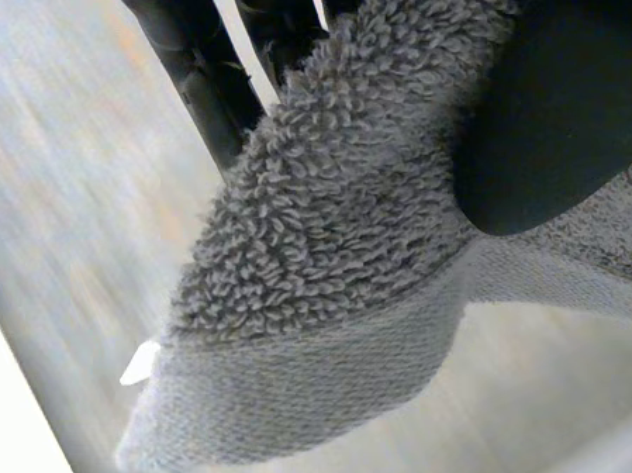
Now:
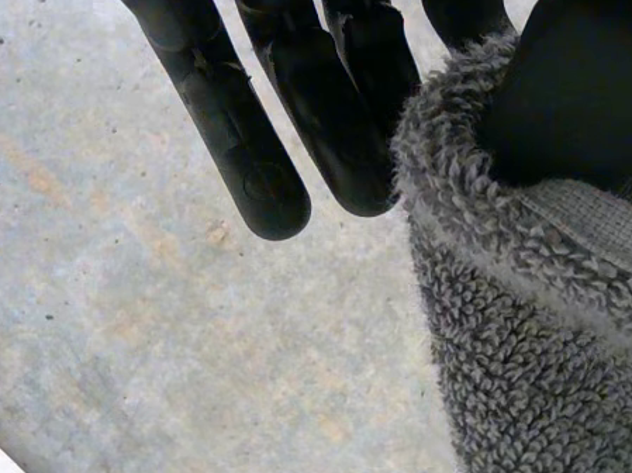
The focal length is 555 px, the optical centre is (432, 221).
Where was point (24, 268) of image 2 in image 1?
[86, 138]
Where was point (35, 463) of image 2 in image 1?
[35, 360]
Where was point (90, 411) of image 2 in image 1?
[109, 318]
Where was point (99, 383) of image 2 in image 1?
[127, 288]
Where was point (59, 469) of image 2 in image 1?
[58, 375]
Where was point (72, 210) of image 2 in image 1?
[154, 89]
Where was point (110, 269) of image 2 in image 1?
[175, 163]
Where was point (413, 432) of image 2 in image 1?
[470, 450]
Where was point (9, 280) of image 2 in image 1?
[67, 148]
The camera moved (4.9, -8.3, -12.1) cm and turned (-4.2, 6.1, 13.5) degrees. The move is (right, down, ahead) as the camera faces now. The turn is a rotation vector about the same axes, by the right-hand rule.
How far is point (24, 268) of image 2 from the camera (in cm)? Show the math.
In image 1: (86, 138)
Lens distortion: small
With the camera's turn undone = (86, 138) rotated by (4.2, -6.1, -13.5) degrees = (-21, 186)
Disparity in y = 186 - 268 = -82 px
Pixels from centre = 186 - 221 = -35 px
Depth = (focal length * move down - pixels from centre * move ahead) / disparity = (555 * (-8.3) - (-35) * (-12.1)) / (-82) = (-4606.5 - 423.5) / (-82) = -5030 / (-82) = 61.3 cm
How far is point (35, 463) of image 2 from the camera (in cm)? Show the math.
In image 1: (35, 360)
Lens distortion: small
With the camera's turn undone = (35, 360) rotated by (4.2, -6.1, -13.5) degrees = (-8, 428)
Disparity in x = -8 - 35 = -43 px
Pixels from centre = -8 - 432 = -440 px
Depth = (focal length * move right - pixels from centre * move ahead) / disparity = (555 * 4.9 - (-440) * (-12.1)) / (-43) = (2719.5 - 5324) / (-43) = -2604.5 / (-43) = 60.6 cm
